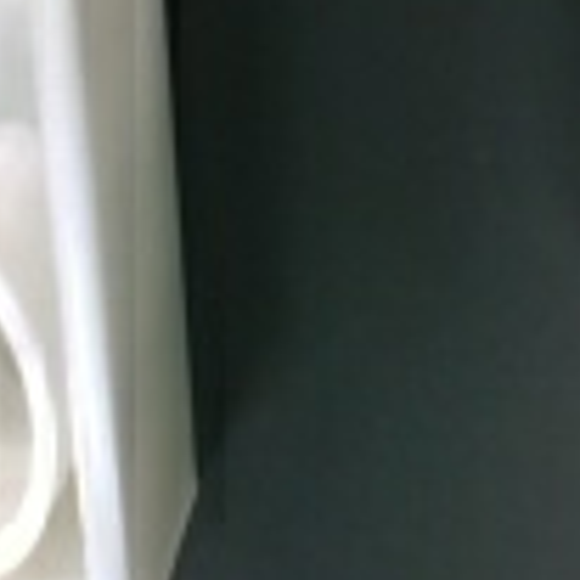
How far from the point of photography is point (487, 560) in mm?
156

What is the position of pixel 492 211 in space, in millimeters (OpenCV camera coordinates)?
(32, -7, 141)

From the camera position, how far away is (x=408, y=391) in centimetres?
15.2

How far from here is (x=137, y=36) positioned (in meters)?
0.137

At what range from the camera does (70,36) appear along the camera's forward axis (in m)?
0.115

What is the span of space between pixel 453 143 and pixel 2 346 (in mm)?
77

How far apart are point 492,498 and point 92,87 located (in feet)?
0.256

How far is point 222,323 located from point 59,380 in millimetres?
34

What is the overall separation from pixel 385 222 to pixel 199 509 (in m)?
0.049

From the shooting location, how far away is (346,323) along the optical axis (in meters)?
0.151

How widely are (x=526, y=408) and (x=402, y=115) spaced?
3.5 cm

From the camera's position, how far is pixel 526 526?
153mm

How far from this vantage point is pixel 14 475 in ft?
0.471

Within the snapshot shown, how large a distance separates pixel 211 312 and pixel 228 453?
0.016 m

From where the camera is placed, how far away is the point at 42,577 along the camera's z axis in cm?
14.1

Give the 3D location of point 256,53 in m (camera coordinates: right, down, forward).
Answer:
(-0.005, -0.021, 0.144)

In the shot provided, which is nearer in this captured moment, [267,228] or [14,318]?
[14,318]

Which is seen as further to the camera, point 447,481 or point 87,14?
point 447,481

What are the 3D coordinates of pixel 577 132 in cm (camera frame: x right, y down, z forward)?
(4.4, -1.4, 13.5)

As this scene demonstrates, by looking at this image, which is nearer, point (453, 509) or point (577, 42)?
point (577, 42)

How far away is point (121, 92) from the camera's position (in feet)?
0.431
